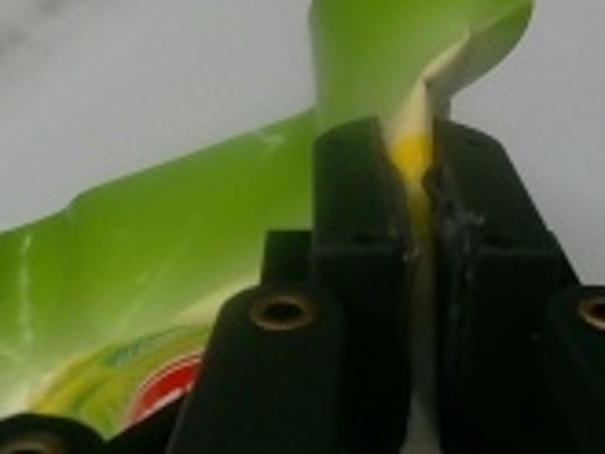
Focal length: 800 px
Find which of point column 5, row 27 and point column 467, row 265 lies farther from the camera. point column 5, row 27
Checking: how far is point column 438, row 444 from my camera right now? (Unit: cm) 8.0 cm
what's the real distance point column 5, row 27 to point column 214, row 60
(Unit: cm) 10.1 cm
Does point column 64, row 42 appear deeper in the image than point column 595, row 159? yes
